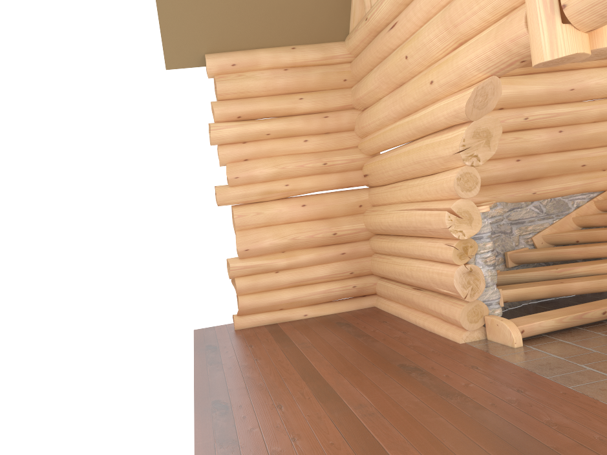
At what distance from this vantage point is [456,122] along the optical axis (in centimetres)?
614

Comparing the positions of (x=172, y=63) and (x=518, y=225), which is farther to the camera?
(x=172, y=63)

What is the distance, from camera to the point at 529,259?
25.6ft

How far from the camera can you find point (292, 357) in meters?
6.92

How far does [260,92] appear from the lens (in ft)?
29.8

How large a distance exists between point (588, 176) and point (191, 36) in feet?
20.3

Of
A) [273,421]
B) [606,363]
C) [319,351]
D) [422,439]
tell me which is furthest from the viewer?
[319,351]

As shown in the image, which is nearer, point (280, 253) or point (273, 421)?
point (273, 421)

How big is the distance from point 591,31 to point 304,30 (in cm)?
563

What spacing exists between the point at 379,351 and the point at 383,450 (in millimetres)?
2624

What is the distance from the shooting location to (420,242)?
7.42 meters

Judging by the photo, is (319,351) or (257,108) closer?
(319,351)

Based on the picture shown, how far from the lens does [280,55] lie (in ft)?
29.8

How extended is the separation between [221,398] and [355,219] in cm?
447

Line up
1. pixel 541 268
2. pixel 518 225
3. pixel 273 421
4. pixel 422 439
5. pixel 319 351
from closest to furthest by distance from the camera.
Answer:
1. pixel 422 439
2. pixel 273 421
3. pixel 319 351
4. pixel 541 268
5. pixel 518 225

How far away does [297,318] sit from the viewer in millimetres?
9250

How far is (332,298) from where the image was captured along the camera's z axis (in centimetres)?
940

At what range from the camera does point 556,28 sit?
4.18m

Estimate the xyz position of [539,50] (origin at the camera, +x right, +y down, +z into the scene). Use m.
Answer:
(1.77, -1.33, 4.28)

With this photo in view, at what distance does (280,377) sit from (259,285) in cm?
312

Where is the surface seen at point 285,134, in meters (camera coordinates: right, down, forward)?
(-0.29, -1.49, 9.15)

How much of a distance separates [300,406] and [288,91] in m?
5.55

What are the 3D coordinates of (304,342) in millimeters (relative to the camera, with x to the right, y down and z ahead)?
(17, 1525, 7599)
